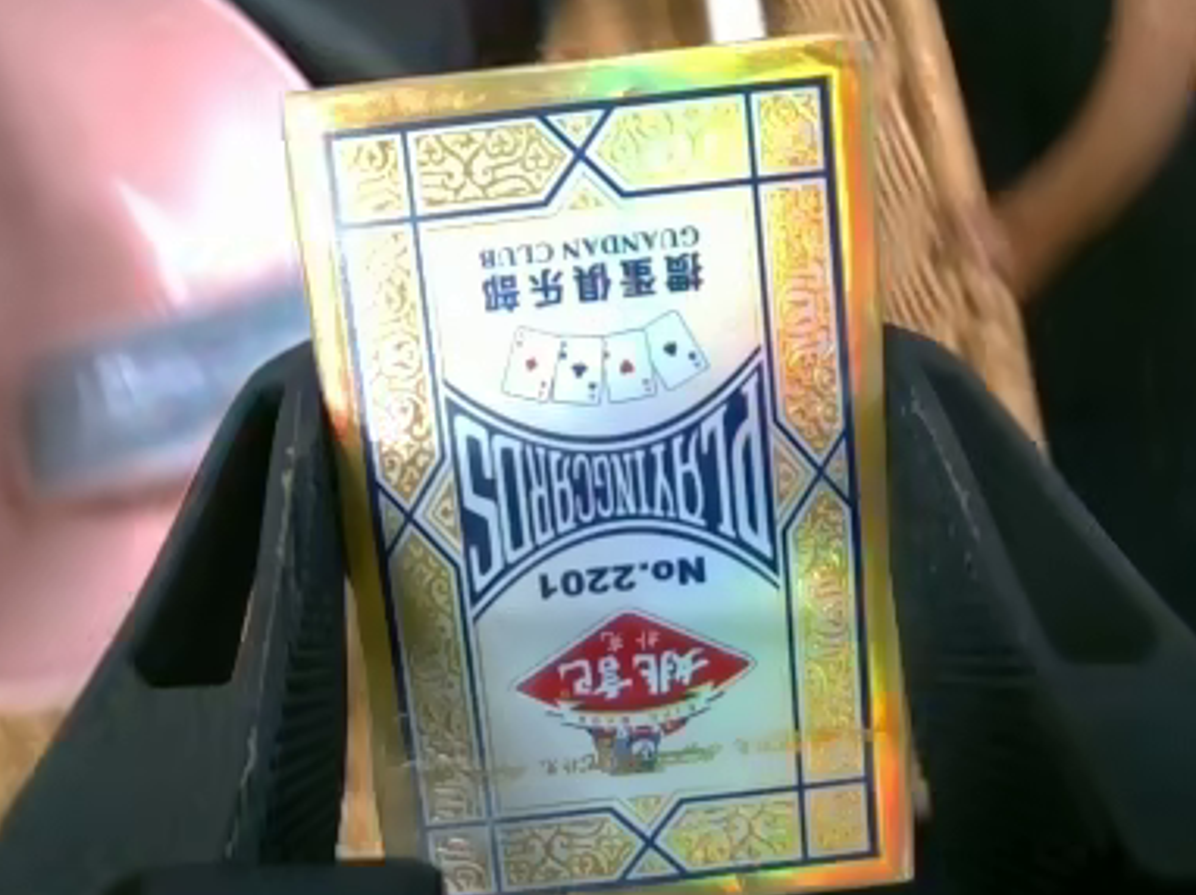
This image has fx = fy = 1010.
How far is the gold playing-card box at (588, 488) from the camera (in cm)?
10.4
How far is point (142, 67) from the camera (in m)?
0.231
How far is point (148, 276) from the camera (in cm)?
24.5
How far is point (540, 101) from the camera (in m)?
0.099
